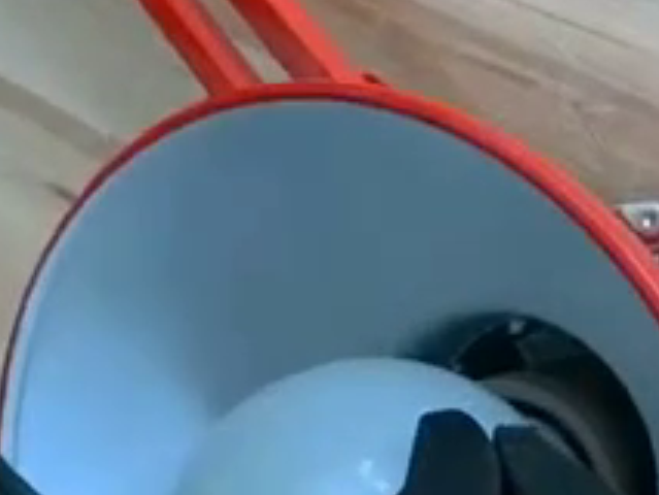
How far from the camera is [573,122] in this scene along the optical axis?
0.785 feet

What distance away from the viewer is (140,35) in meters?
0.313

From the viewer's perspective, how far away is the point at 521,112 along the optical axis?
9.69 inches

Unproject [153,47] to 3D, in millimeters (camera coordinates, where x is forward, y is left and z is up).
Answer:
(310, 52, 60)

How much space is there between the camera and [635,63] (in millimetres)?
231

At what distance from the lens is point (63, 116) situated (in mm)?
331

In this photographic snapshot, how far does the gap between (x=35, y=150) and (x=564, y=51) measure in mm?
182

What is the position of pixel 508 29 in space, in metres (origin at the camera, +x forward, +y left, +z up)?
(0.248, -0.044, 0.053)

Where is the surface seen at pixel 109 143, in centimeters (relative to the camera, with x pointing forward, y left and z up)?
(32.1, 6.8, 3.2)

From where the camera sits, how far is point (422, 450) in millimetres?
96

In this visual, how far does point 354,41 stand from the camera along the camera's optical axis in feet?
0.893

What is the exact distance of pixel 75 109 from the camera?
0.329m

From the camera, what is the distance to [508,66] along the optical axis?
0.248 m
